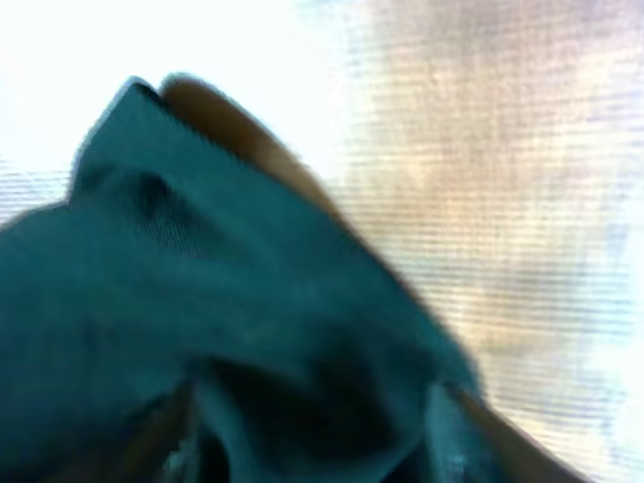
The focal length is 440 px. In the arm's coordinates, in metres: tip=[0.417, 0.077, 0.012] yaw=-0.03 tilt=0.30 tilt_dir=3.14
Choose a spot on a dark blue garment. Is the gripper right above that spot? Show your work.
Dark blue garment: at (177, 279)
Going straight down, the gripper lands at: (343, 352)
Offset right in the picture ~ -0.045 m
Offset up in the picture ~ 0.014 m
Picture right, in the arm's axes = (cos(yaw), sin(yaw)) = (cos(-0.03), sin(-0.03)) = (1.000, -0.030)
Picture up, in the arm's axes = (-sin(yaw), cos(yaw)) = (0.030, 1.000)
Move = offset right * picture right + offset up * picture up = -0.045 * (1.000, -0.030) + 0.014 * (0.030, 1.000) = (-0.045, 0.015) m
Goal = tip + move = (0.417, 0.077) + (-0.045, 0.015) = (0.372, 0.092) m
Distance to move = sqrt((-0.045)**2 + 0.015**2) = 0.047 m
Lined up (within 0.02 m)? 0.047 >= 0.02, so no
